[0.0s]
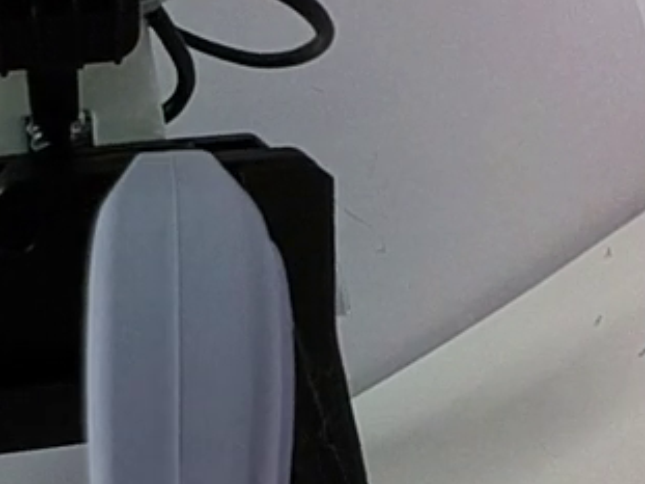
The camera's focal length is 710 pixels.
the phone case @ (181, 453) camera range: 4.7 cm
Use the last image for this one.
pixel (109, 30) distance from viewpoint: 13.4 cm
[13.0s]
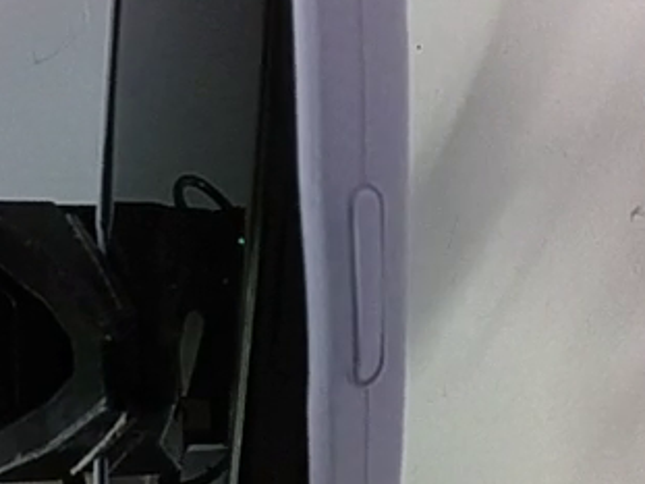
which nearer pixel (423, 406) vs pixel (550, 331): pixel (550, 331)
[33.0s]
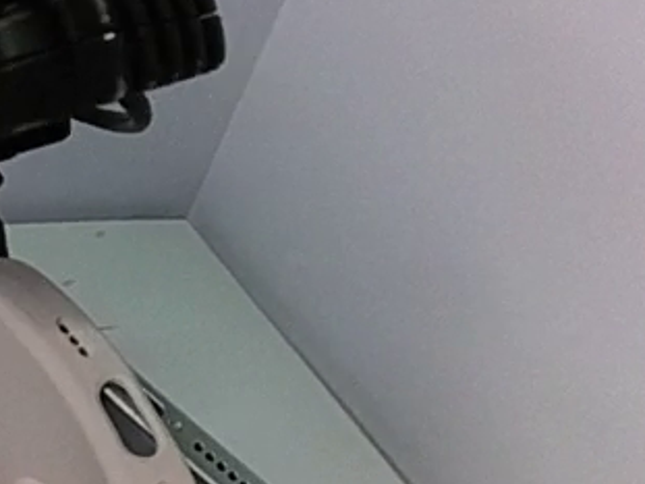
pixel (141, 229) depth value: 75.0 cm
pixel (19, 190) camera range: 64.4 cm
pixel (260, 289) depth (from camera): 76.7 cm
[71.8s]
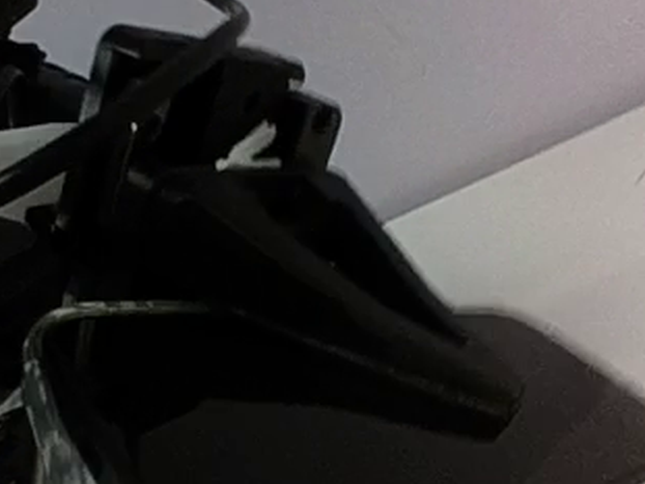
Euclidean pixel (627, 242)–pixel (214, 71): 42.9 cm
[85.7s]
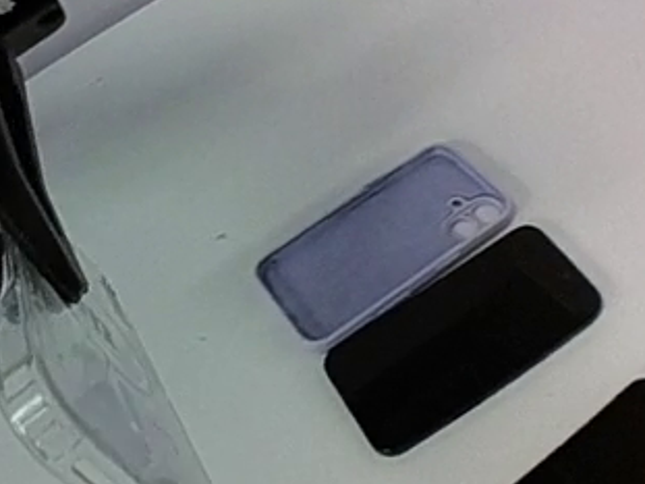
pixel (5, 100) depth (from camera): 17.6 cm
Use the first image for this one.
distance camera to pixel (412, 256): 64.6 cm
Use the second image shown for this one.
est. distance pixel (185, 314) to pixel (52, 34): 41.8 cm
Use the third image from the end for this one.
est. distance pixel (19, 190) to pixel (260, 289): 27.5 cm
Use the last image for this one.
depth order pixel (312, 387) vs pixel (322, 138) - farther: pixel (322, 138)
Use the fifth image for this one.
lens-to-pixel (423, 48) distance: 51.9 cm
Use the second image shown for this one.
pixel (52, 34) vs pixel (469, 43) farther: pixel (52, 34)
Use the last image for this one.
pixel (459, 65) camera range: 50.1 cm
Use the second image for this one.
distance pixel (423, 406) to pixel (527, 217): 11.2 cm
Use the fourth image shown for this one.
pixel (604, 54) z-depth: 61.7 cm
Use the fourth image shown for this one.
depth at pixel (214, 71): 16.8 cm
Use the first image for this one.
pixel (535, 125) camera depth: 64.9 cm
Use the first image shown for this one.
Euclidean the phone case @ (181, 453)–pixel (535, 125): 65.0 cm
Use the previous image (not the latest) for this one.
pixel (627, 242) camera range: 50.9 cm
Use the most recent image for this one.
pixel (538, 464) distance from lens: 33.5 cm
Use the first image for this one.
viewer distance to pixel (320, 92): 57.3 cm
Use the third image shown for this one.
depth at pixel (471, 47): 59.2 cm
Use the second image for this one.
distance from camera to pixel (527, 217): 31.7 cm
